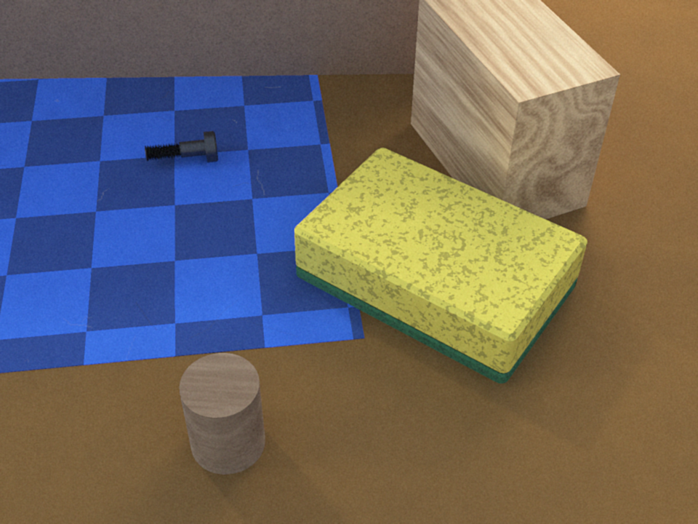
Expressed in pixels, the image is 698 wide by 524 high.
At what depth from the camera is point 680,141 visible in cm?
48.6

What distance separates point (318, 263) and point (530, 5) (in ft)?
0.509

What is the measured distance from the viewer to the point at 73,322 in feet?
1.310

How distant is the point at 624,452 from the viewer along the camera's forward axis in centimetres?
35.8

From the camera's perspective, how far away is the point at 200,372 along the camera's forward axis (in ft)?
1.106

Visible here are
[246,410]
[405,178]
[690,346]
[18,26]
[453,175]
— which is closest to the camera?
[246,410]

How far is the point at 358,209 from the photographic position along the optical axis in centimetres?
40.5

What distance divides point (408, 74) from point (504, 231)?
159 mm

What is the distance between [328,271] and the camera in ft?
1.312

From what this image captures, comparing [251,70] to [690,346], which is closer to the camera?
[690,346]

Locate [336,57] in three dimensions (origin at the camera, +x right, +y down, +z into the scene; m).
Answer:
(-0.007, -0.110, 0.515)

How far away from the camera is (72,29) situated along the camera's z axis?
497mm

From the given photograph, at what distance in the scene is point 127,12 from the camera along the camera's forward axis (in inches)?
19.31

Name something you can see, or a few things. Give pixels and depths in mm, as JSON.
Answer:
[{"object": "sponge", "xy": [440, 261], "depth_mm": 384}, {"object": "block", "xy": [511, 101], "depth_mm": 389}]

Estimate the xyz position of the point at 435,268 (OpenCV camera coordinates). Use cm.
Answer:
(3.5, 0.2, 38.2)

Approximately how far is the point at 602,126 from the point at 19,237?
0.873 ft

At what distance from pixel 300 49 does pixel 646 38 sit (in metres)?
0.203
